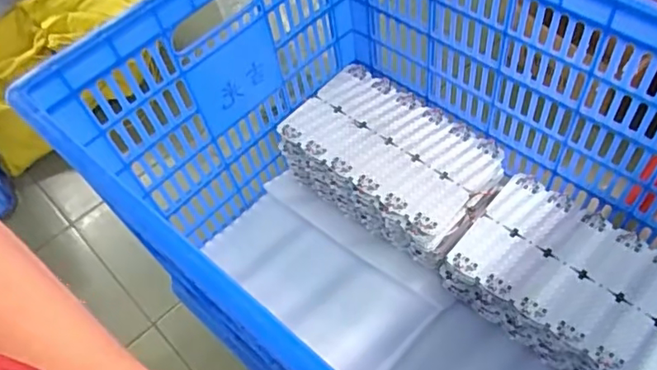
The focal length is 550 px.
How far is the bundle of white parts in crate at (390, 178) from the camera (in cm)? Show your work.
Opposite edges: (300, 105), (477, 217)
Actual size ≈ 32.8 cm
Apparent size = √((477 − 300)² + (217 − 105)²) = 209 px
Distance = focal length × actual size / apparent size = 550 × 32.8 / 209 = 86.3 cm
